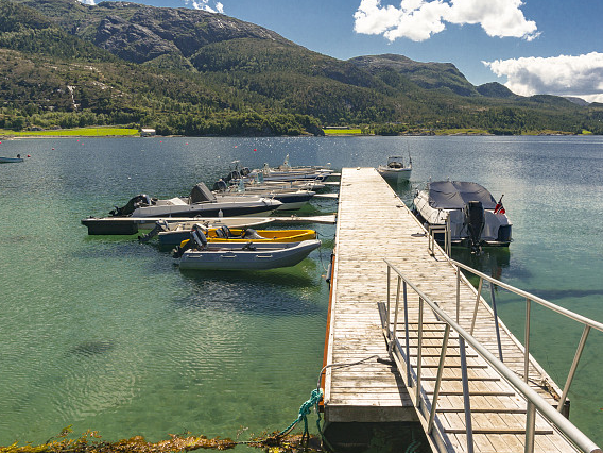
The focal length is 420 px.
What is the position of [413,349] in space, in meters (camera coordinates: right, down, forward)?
(2.32, 2.54, 8.44)

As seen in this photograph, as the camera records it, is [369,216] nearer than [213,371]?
No

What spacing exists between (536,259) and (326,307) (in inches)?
501

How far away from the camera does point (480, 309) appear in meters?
11.3

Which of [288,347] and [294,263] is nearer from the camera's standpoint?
[288,347]

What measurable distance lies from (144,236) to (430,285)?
1946 cm

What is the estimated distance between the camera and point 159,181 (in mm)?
54605

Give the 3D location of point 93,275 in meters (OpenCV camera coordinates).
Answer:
(-9.85, 2.40, 21.15)

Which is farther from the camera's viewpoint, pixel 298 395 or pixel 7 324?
pixel 7 324

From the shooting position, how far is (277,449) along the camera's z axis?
872 centimetres

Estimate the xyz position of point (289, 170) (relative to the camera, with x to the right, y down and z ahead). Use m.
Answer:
(-1.30, -6.49, 49.87)

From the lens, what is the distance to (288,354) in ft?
42.1

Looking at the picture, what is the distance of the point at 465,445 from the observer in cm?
543

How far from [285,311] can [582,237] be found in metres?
20.9

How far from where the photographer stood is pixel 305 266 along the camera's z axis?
21581mm

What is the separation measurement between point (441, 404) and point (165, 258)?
19635 mm

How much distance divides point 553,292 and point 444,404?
13589 mm

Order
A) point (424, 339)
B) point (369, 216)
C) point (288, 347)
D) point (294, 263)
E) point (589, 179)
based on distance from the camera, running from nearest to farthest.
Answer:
point (424, 339) → point (288, 347) → point (294, 263) → point (369, 216) → point (589, 179)

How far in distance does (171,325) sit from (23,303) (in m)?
6.91

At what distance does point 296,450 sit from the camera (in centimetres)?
864

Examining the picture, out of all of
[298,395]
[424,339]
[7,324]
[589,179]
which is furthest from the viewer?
[589,179]

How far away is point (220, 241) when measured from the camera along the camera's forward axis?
21432 millimetres

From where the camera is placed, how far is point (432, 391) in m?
6.89
